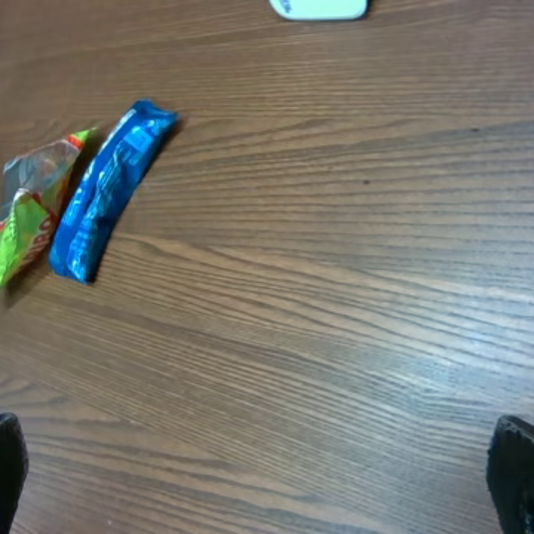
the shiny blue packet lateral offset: 13 centimetres left.
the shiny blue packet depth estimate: 46 centimetres.
